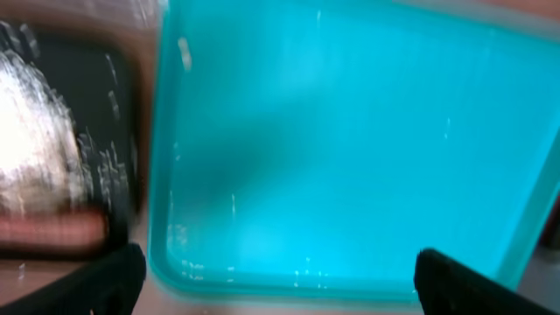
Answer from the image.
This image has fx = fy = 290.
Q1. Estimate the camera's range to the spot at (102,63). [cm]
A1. Approx. 22.4 centimeters.

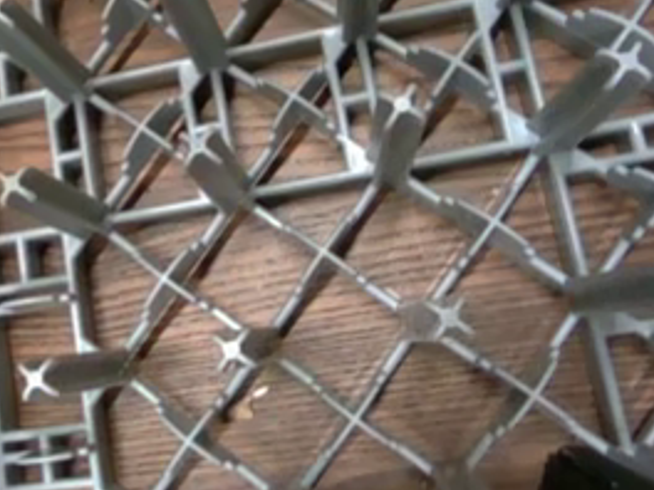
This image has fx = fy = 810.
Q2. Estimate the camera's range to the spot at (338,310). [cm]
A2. Approx. 29.1 centimeters.

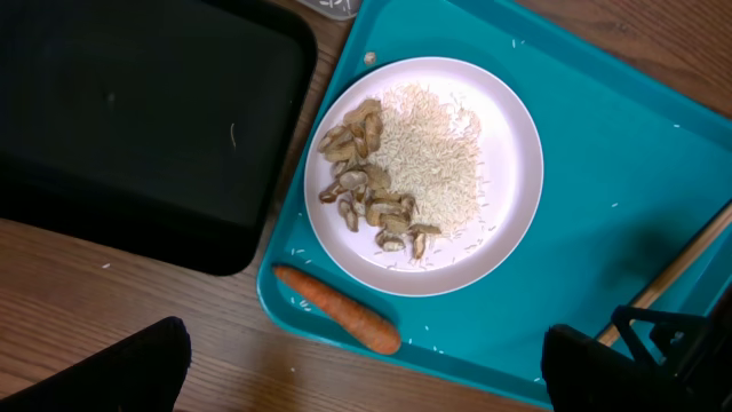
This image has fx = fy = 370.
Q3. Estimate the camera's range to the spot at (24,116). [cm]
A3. Approx. 26.0 centimeters.

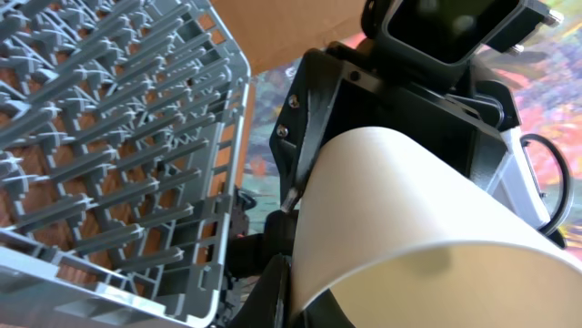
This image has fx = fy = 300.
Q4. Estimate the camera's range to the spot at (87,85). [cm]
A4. Approx. 35.4 centimeters.

